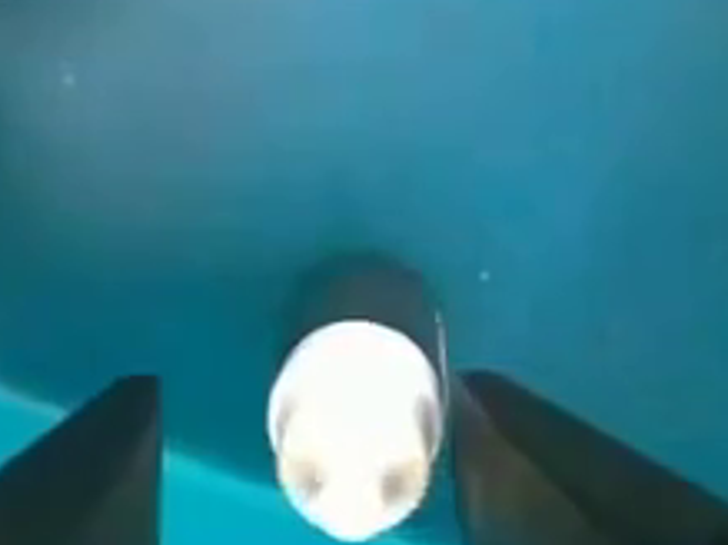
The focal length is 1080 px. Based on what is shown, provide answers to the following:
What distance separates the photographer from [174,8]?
0.132 m

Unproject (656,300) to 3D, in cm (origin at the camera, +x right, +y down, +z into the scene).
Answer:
(3.6, 0.3, 14.1)

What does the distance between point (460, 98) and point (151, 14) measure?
4.0 cm

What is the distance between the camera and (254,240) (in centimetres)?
14.0

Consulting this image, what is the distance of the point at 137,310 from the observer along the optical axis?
14.3 centimetres

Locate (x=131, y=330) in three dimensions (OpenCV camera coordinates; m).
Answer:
(-0.032, 0.008, 0.144)

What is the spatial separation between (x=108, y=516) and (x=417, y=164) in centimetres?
7.2

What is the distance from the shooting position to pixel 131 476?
84mm

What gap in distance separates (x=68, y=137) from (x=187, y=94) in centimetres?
1.7

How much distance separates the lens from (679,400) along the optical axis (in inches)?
5.67

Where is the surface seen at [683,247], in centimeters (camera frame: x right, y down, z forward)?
(3.9, -0.3, 13.9)

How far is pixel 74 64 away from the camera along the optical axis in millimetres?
134

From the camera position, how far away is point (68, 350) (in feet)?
0.476

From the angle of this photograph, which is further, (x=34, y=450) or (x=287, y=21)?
(x=287, y=21)

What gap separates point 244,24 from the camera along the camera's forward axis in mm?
132

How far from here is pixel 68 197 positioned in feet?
0.457

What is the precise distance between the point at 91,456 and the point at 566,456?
0.037 meters

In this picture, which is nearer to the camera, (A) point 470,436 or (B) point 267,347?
(A) point 470,436

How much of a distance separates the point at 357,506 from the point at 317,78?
0.057 m

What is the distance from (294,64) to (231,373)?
0.139ft
